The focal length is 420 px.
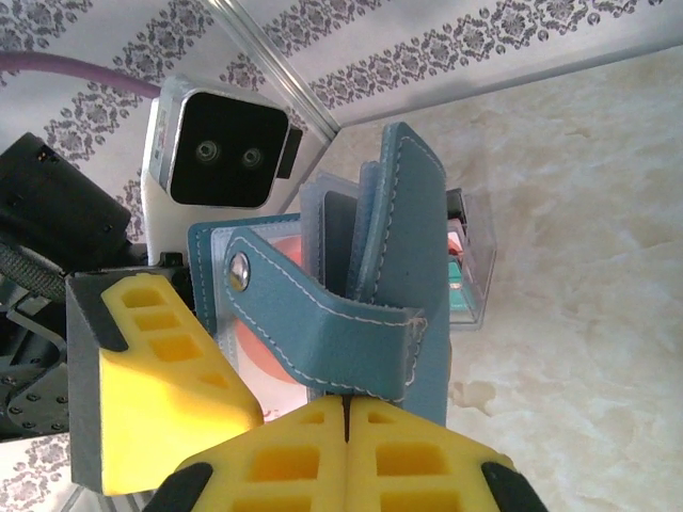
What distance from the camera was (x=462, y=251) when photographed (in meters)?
0.39

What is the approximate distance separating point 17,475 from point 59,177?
2.224 feet

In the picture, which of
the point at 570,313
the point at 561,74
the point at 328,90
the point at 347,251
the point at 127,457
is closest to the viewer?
the point at 127,457

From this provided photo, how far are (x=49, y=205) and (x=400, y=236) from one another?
0.16 meters

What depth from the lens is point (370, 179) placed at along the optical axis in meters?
0.10

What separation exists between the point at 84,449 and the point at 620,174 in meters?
0.46

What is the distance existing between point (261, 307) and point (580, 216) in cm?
38.7

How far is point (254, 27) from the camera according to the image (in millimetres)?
785

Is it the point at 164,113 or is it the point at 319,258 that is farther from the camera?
the point at 164,113

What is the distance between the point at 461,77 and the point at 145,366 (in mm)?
678

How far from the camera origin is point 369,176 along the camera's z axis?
105 mm

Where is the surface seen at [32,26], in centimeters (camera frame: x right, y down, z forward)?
(-44.7, -33.9, 60.2)

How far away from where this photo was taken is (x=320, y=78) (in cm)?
82.3

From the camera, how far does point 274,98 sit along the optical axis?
0.86 meters

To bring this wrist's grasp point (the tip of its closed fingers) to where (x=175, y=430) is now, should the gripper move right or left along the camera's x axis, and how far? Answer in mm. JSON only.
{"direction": "left", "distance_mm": 37}

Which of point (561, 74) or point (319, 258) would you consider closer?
point (319, 258)

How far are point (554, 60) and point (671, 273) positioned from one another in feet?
1.20

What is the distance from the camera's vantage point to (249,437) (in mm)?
72

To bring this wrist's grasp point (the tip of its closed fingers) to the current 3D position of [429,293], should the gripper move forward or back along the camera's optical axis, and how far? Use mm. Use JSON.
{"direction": "forward", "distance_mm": 22}

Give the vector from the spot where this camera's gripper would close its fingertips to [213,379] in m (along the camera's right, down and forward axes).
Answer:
(-0.031, -0.007, 0.005)

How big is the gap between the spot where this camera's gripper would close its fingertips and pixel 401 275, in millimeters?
36

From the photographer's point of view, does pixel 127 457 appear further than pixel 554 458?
No

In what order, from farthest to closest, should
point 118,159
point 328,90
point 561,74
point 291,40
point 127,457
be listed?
point 328,90 → point 291,40 → point 118,159 → point 561,74 → point 127,457

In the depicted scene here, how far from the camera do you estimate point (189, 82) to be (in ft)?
0.49

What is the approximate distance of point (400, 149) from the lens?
103 mm

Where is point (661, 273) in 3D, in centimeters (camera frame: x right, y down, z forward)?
(24.5, 1.0, 31.9)

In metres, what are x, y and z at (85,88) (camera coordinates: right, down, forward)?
(-0.400, -0.270, 0.650)
